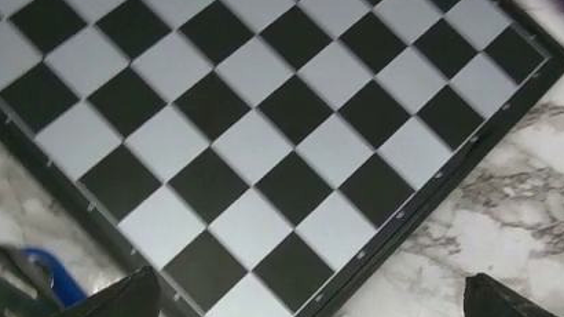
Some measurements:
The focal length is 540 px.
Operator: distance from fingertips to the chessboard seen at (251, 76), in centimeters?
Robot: Approximately 22.1 centimeters.
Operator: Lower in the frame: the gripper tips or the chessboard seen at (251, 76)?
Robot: The gripper tips.
